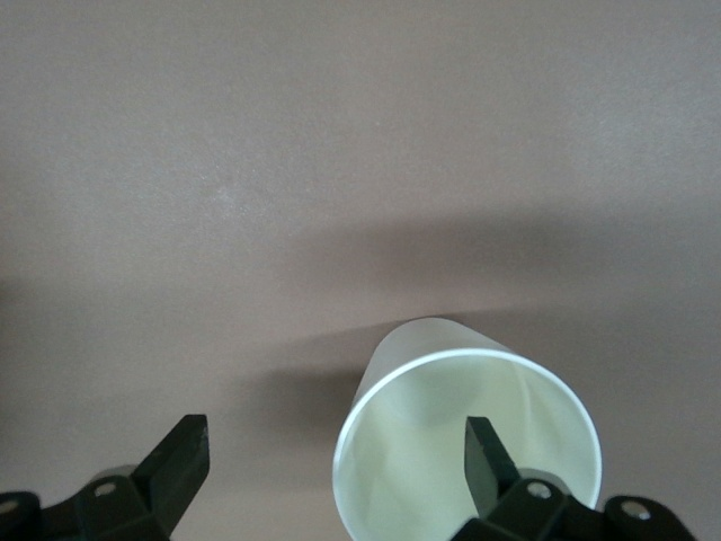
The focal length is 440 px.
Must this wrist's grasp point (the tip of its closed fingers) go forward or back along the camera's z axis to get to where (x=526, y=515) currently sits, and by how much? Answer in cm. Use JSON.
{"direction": "back", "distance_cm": 6.7}

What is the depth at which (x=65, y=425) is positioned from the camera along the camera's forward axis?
0.214m

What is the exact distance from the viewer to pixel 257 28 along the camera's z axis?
18.9cm

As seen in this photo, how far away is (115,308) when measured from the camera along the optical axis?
8.12 inches

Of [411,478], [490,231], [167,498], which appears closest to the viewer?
[167,498]

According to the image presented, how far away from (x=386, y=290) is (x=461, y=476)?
0.086 m

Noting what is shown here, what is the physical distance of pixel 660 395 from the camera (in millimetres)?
209

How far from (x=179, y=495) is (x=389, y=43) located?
18.9 centimetres

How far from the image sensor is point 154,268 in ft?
0.667

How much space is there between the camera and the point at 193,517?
0.721 feet

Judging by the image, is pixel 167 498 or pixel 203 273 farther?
pixel 203 273

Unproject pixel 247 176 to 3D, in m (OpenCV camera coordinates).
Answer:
(-0.053, -0.045, 0.198)

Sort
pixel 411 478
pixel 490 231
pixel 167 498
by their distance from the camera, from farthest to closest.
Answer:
1. pixel 490 231
2. pixel 411 478
3. pixel 167 498

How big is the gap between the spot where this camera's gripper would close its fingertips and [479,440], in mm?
57

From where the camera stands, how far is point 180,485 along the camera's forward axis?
5.12 inches

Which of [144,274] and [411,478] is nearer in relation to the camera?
[411,478]

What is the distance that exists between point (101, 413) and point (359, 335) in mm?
133

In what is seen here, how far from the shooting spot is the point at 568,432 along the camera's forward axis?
14.6cm

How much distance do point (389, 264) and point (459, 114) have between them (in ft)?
0.241

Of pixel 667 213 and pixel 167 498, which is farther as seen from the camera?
pixel 667 213

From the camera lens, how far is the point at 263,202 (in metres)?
0.199

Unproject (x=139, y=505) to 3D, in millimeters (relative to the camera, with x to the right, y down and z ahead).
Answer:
(-53, 54, 102)

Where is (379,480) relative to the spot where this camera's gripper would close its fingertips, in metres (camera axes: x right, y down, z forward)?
(0.016, 0.017, 0.003)

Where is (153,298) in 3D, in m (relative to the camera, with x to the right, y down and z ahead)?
(-0.099, 0.011, 0.205)

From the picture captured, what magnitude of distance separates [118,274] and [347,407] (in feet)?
0.411

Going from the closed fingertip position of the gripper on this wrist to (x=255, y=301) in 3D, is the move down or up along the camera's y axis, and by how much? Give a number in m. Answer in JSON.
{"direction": "up", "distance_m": 0.050}
